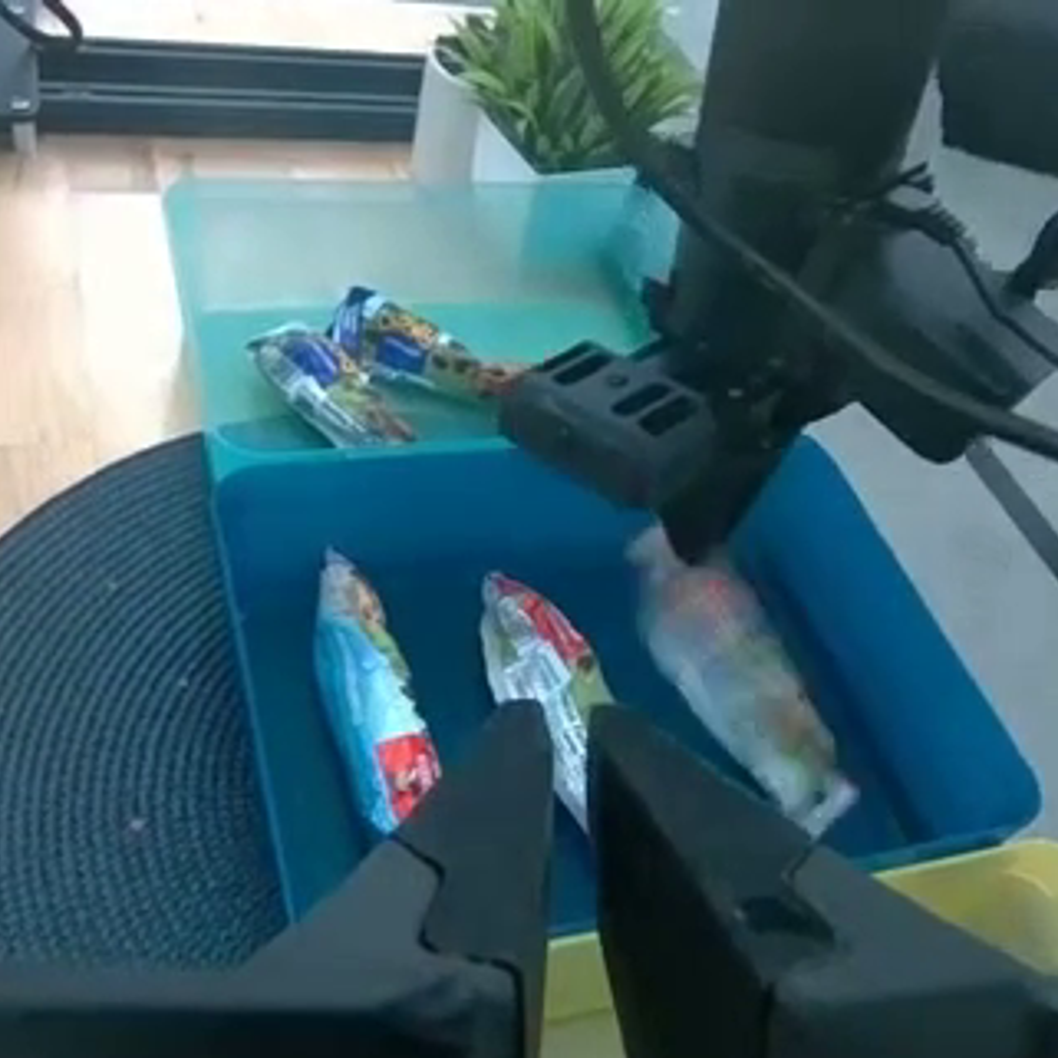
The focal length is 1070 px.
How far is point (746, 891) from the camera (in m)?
0.068
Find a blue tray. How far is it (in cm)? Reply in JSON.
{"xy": [440, 515], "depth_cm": 43.8}
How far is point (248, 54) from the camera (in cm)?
68.7
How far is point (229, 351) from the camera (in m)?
0.529
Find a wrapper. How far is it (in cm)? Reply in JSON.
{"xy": [367, 687], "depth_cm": 38.9}
